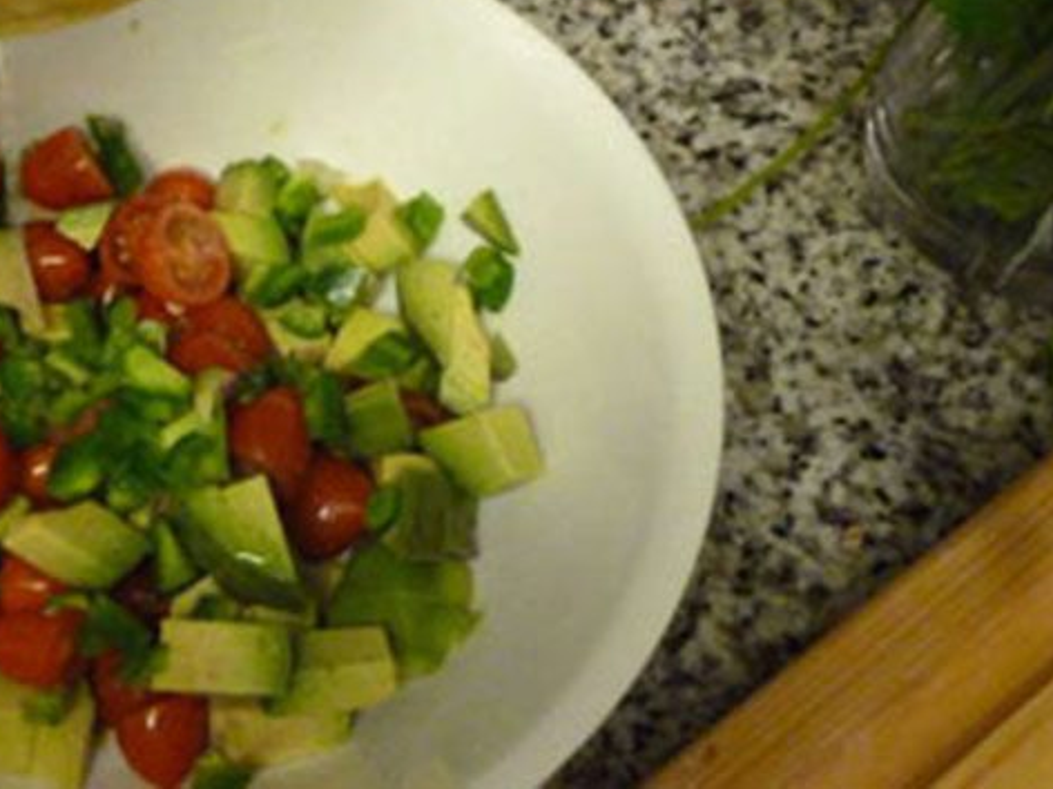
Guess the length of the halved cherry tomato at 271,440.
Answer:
23 millimetres.
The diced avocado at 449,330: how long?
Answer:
35 millimetres.
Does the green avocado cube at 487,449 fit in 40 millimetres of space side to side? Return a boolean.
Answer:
True
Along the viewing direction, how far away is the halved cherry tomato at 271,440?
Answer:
666 millimetres.
